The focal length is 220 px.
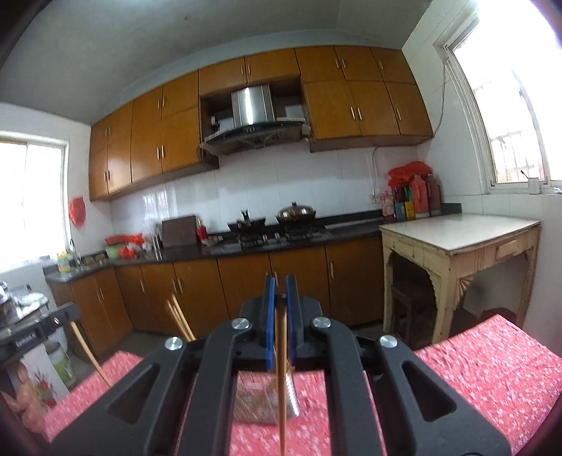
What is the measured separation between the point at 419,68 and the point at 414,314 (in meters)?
1.989

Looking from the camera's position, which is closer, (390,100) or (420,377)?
(420,377)

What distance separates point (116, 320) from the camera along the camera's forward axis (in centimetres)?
141.7

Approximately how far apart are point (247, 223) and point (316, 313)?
149.7 cm

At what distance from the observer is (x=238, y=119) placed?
1.591m

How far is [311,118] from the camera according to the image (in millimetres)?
1483

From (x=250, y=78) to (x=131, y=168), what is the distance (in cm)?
136.7

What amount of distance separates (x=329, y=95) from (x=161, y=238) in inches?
82.32

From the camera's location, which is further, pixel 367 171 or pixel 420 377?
pixel 367 171

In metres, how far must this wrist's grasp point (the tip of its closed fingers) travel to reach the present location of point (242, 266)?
1.349

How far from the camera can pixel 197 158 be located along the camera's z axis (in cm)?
158.2

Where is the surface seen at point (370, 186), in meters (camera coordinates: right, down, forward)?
(0.832, -0.397, 1.851)

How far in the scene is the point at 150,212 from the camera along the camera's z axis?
2060 mm

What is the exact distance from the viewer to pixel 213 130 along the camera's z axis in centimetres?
182.1

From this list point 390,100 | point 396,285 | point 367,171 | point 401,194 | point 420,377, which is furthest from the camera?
point 367,171

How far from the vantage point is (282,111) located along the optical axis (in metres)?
1.846

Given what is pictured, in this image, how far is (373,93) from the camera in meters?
1.413

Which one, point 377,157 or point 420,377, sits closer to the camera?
point 420,377

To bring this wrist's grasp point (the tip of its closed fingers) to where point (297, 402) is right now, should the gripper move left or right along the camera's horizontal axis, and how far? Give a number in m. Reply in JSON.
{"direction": "right", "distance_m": 0.033}

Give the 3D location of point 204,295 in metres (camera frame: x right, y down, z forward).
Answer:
(-0.565, 0.499, 1.488)

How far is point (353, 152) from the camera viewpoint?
72.29 inches

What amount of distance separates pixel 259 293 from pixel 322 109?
1.450 m

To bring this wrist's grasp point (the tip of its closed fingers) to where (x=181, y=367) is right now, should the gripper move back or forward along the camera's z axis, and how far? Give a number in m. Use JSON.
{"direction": "back", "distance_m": 0.073}

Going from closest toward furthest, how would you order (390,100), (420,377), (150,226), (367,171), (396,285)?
(420,377)
(396,285)
(390,100)
(367,171)
(150,226)

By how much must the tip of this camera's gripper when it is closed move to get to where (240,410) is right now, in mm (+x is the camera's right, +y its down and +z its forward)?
(-73, 296, 155)

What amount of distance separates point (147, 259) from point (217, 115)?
4.991 ft

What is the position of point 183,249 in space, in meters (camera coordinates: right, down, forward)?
(-0.852, 0.182, 1.771)
